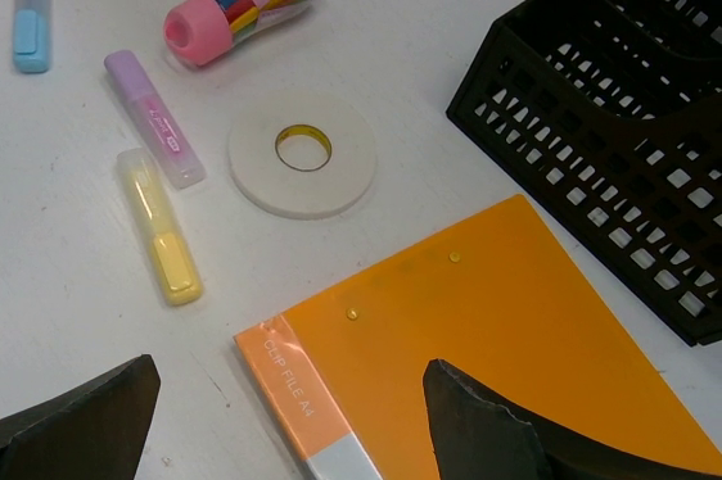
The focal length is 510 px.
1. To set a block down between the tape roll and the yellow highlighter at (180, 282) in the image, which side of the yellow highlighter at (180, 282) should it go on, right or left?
Right.
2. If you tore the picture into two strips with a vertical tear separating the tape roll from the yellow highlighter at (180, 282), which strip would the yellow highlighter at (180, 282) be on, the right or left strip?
Left.
